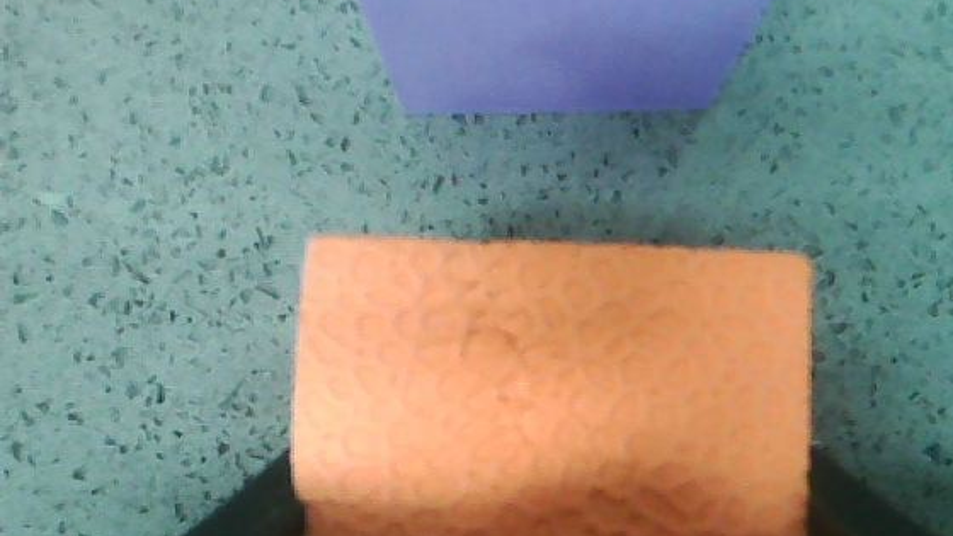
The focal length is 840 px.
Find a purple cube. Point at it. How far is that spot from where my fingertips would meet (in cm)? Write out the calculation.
Where the fingertips would meet: at (542, 531), depth ≈ 11.6 cm
Purple cube: at (494, 12), depth ≈ 11.8 cm
Forward = object depth − fingertip depth = 11.8 − 11.6 = 0.2 cm
Right of the fingertips ≈ -0.7 cm
Down from the fingertips ≈ -7.2 cm
Total distance = √(forward² + right² + down²) = √(0.2² + (-0.7)² + (-7.2)²) = 7.2 cm
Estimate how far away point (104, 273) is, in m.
0.16
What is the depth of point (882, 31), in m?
0.16
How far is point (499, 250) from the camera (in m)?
0.09
